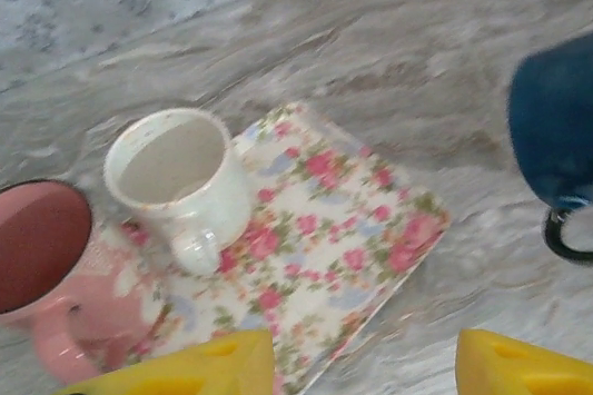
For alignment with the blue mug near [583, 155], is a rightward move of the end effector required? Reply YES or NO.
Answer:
YES
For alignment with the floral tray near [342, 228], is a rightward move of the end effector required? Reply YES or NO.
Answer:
NO
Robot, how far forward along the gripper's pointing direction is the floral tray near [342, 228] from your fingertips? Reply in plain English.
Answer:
Looking down the gripper's axis, the fingertips are behind the floral tray near [342, 228] by 26.0 centimetres.
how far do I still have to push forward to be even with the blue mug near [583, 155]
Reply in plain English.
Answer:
Depth-wise, along the approach, the blue mug near [583, 155] lies in front of the fingers by 11.4 centimetres.
